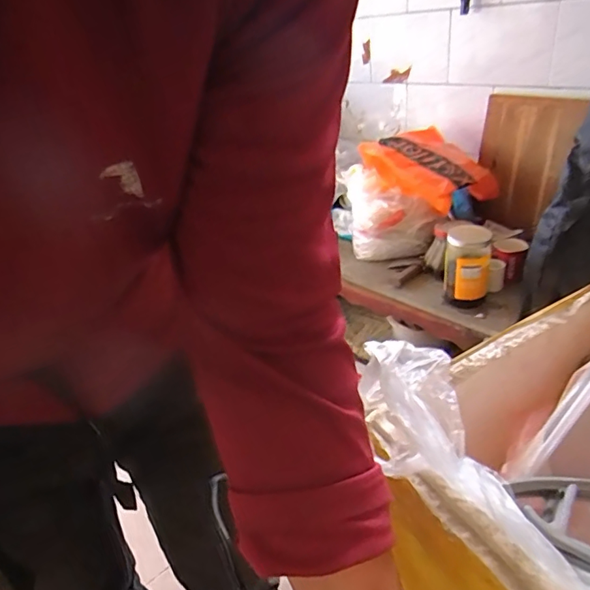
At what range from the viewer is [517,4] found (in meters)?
1.36

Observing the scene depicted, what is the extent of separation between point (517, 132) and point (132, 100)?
142.9 centimetres

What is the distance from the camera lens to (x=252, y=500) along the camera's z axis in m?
0.30

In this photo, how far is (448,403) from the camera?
388 millimetres

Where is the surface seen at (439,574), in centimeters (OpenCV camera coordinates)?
(10.2, 19.8, 34.3)

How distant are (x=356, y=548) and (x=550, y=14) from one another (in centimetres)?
148.5

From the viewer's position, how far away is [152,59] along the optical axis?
0.579 ft

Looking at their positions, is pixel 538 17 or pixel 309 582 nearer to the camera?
pixel 309 582

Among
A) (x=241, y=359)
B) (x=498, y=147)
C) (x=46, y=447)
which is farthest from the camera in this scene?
(x=498, y=147)

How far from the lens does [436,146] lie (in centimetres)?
135.6

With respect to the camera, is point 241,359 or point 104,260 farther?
point 241,359

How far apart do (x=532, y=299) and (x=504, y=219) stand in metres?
0.43

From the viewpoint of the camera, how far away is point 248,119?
0.704 ft

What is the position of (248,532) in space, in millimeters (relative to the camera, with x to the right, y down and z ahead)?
(-29, 146, 297)

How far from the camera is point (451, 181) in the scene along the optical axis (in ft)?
3.98

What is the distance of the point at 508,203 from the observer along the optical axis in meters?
1.41

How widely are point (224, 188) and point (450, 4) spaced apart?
1491 millimetres

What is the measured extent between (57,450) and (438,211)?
3.430ft

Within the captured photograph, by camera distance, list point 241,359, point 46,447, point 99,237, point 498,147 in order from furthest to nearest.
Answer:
point 498,147, point 46,447, point 241,359, point 99,237

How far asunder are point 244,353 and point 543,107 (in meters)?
1.34

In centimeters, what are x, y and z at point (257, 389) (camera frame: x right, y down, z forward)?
(-2.3, 5.7, 29.3)

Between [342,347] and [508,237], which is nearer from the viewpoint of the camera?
[342,347]

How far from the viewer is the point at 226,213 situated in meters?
0.24
